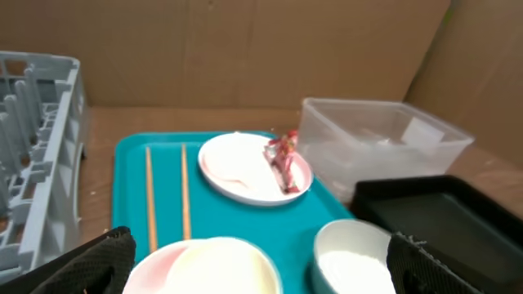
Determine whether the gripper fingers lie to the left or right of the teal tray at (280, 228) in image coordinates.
left

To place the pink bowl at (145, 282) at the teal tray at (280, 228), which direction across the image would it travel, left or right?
right

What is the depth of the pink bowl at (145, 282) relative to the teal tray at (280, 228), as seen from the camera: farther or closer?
closer

